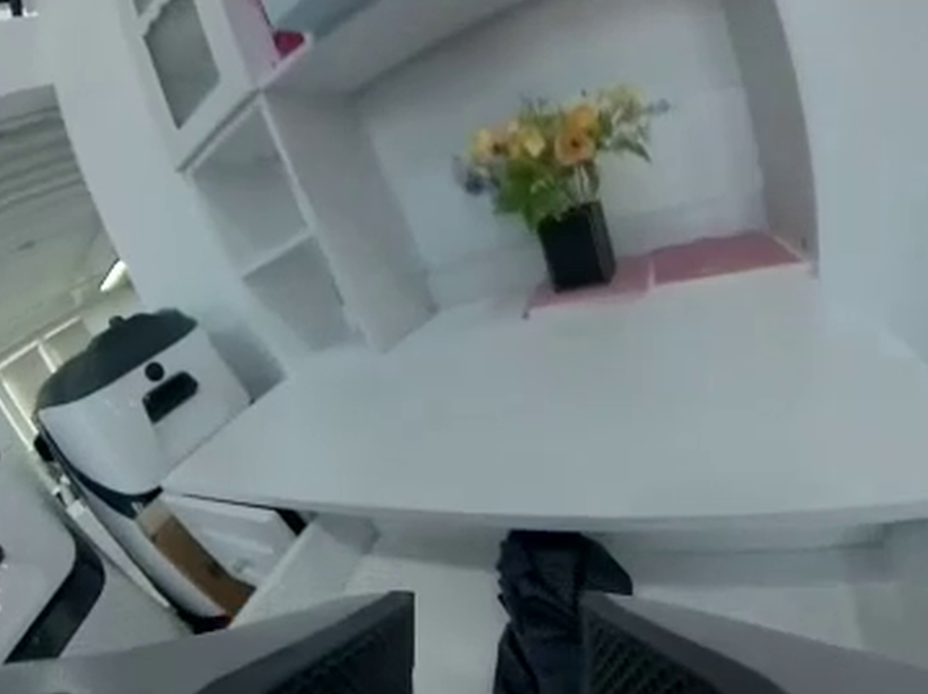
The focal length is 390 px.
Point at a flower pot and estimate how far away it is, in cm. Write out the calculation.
Location: (576, 249)
Edge pixels: (544, 258), (606, 240)
Span in pixels = sqrt((606 - 544)^2 + (258 - 240)^2) = 65 px
Physical span: about 9.5 cm
Depth = focal length * physical span / span in pixels = 390 * 9.5 / 65 = 57.0 cm
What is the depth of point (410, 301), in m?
0.778
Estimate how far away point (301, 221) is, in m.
0.830
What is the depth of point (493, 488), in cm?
29.2
